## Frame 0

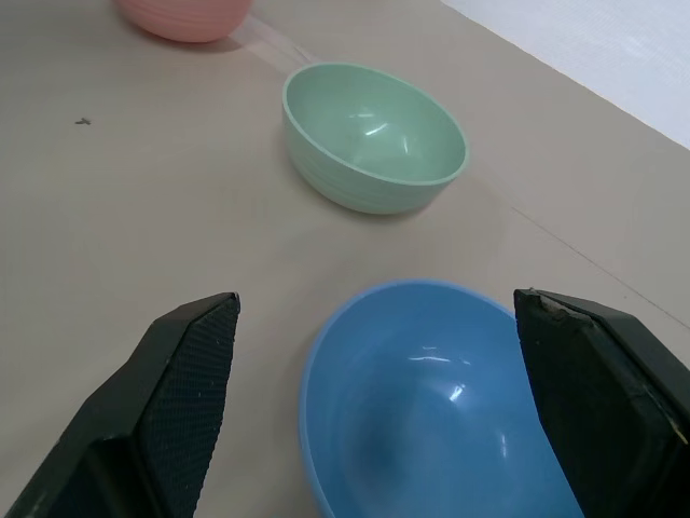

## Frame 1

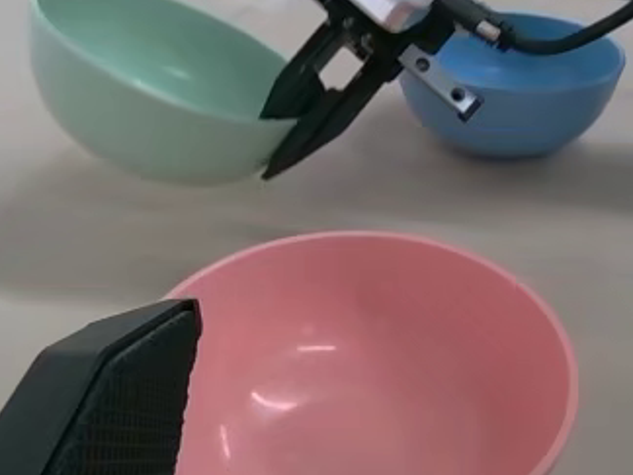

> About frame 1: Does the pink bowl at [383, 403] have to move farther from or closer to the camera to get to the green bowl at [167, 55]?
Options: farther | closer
farther
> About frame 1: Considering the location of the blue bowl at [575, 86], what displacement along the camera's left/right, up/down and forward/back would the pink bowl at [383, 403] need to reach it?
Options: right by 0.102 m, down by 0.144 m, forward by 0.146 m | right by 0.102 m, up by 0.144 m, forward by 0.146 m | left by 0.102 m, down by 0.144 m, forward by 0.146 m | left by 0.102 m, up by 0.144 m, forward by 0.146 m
right by 0.102 m, up by 0.144 m, forward by 0.146 m
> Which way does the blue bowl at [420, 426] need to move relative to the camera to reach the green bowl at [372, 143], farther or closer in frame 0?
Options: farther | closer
farther
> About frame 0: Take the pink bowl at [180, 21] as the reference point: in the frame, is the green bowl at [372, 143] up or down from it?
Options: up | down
down
